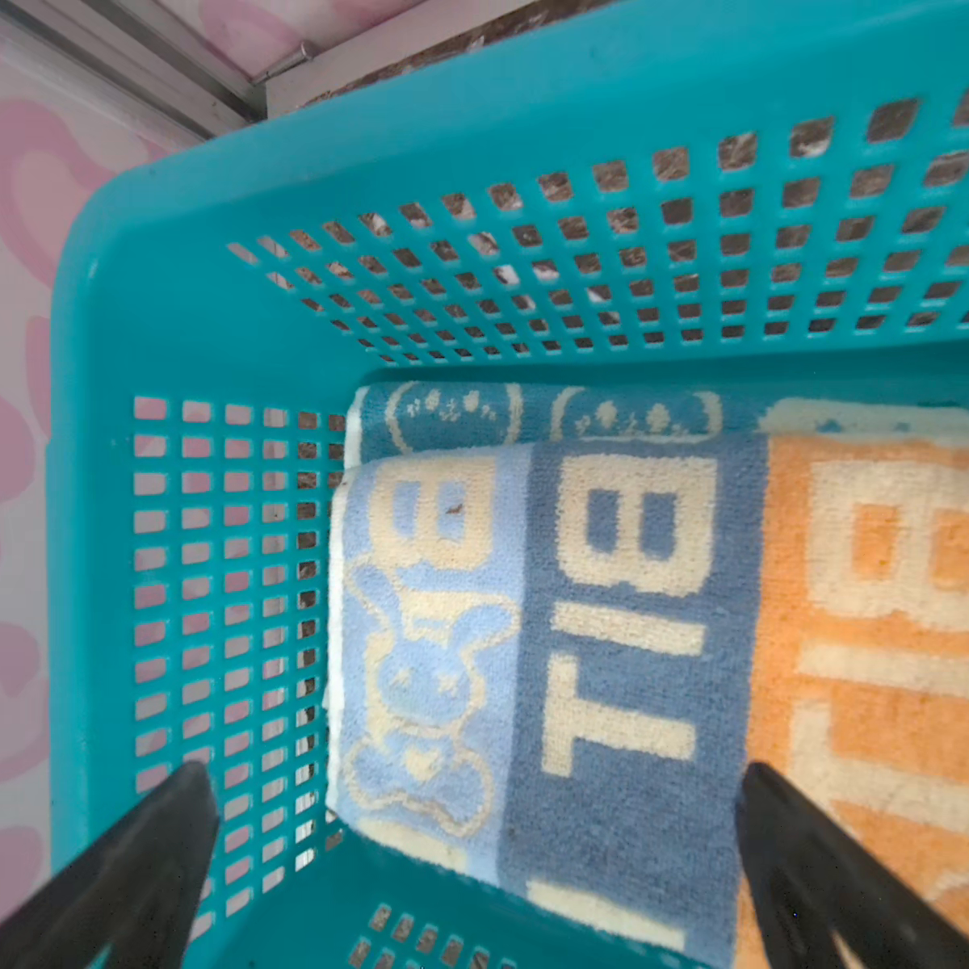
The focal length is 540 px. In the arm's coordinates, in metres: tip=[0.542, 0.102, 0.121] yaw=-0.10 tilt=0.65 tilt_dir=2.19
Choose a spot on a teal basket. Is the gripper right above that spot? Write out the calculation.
Teal basket: at (880, 203)
Going straight down, the gripper lands at: (571, 675)
Offset right in the picture ≈ 0.067 m
Offset up in the picture ≈ 0.098 m
Picture right, in the arm's axes = (cos(yaw), sin(yaw)) = (cos(-0.10), sin(-0.10)) = (0.995, -0.100)
Picture up, in the arm's axes = (-sin(yaw), cos(yaw)) = (0.100, 0.995)
Move = offset right · picture right + offset up · picture up = 0.067 · (0.995, -0.100) + 0.098 · (0.100, 0.995) = (0.076, 0.091) m
Target = tip + move = (0.542, 0.102) + (0.076, 0.091) = (0.618, 0.193) m
Length of the move = √(0.076² + 0.091²) = 0.119 m
Lined up (within 0.02 m)? 0.119 ≥ 0.02, so no
